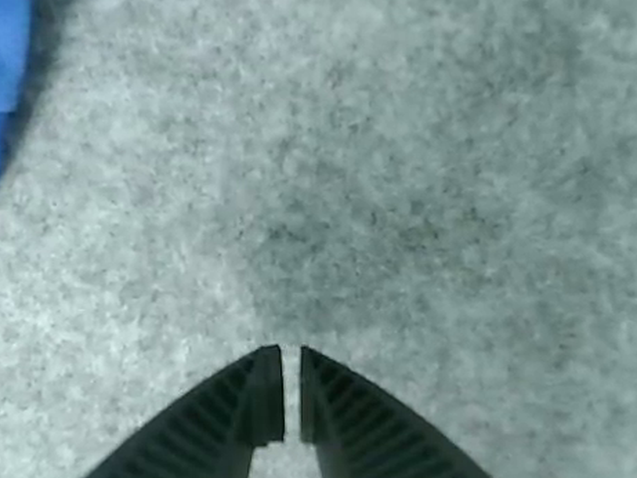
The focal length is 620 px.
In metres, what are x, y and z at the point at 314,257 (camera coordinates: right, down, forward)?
(-0.001, 0.004, 0.133)

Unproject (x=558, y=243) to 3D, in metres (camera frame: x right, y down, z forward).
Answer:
(0.052, 0.001, 0.135)

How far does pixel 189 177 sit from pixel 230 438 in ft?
0.179

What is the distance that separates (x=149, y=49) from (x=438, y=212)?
0.067 m

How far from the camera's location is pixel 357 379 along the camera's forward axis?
0.114 m

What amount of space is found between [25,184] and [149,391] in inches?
2.00

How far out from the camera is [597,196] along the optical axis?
134 millimetres

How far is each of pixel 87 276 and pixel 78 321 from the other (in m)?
0.010

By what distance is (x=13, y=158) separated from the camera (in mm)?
126

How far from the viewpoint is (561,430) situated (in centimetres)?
14.4

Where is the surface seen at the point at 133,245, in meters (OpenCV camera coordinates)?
(-0.039, 0.001, 0.130)

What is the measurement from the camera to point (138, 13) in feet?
0.399

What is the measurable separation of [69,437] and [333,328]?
0.063 metres

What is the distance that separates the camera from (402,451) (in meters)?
0.095

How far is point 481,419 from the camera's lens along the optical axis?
143mm

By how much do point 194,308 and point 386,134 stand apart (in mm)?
55

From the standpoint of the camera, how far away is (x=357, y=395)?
110 millimetres

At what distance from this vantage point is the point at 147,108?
0.125 meters
